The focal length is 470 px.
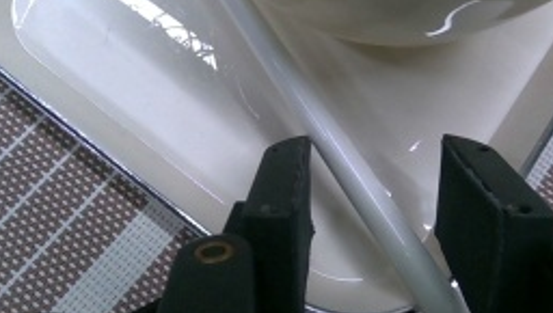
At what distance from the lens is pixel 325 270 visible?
0.386ft

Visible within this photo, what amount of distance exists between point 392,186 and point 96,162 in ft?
0.255

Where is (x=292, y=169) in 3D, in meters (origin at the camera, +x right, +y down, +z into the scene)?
(0.003, 0.002, 0.085)

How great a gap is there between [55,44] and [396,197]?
102mm

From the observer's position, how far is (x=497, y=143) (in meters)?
0.121

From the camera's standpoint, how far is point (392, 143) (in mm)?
124

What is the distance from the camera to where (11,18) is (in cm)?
13.8

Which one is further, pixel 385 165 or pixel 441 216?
pixel 385 165

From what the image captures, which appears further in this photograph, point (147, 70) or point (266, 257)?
point (147, 70)

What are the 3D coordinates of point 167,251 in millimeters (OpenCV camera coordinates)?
(-27, 24, 123)

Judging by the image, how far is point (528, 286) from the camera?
6.9 centimetres

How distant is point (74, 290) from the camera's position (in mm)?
122

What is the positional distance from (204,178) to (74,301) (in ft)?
0.139

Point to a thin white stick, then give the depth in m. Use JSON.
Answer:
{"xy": [329, 143], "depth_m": 0.122}

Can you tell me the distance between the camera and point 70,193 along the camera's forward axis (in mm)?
128

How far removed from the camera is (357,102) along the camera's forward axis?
0.128m

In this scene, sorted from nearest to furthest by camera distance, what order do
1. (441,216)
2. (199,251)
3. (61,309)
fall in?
(199,251), (441,216), (61,309)

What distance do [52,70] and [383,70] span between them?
3.55 inches

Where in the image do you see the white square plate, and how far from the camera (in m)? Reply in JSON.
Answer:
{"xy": [126, 52], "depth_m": 0.135}
